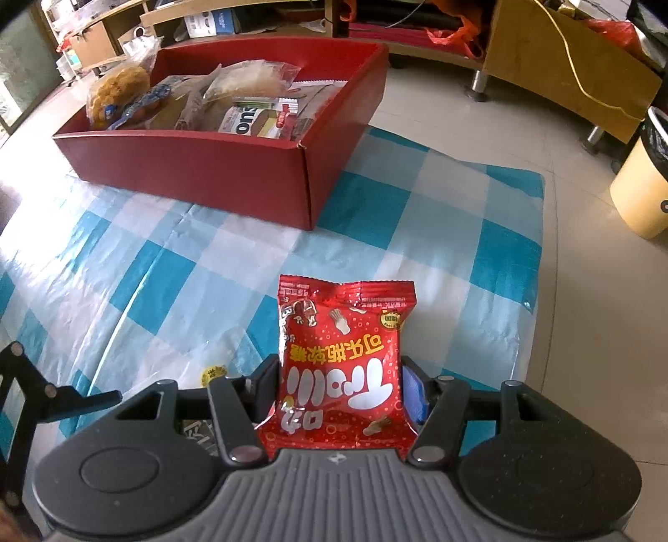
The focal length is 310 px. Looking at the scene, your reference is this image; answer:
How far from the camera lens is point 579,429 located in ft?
0.175

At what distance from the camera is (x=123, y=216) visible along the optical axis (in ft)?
0.701

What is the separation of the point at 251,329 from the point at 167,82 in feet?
0.939

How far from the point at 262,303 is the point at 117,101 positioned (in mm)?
246

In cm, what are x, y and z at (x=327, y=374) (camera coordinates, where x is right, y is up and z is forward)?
(-0.4, -3.6, 13.0)

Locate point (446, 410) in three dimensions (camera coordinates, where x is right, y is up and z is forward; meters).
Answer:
(0.028, -0.031, 0.071)

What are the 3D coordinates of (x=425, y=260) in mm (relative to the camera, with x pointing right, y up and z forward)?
(55, 18, 187)

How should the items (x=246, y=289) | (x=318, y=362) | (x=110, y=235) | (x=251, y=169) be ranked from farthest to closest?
1. (x=110, y=235)
2. (x=246, y=289)
3. (x=251, y=169)
4. (x=318, y=362)

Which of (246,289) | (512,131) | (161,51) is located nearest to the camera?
(246,289)

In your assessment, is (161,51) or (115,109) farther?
(161,51)

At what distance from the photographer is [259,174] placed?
160 millimetres

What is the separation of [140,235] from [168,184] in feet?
0.147

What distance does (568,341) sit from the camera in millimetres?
421

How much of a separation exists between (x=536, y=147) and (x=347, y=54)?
63.6 centimetres

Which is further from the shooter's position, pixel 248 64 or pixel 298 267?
pixel 248 64

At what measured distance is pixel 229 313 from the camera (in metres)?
0.178

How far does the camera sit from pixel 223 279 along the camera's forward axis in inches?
7.34

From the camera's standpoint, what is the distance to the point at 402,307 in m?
0.136

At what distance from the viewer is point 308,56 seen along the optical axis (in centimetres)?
24.2

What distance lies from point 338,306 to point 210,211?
0.436ft

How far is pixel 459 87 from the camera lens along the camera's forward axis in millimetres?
705

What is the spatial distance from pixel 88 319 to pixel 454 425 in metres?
0.241

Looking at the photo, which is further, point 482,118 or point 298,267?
point 482,118
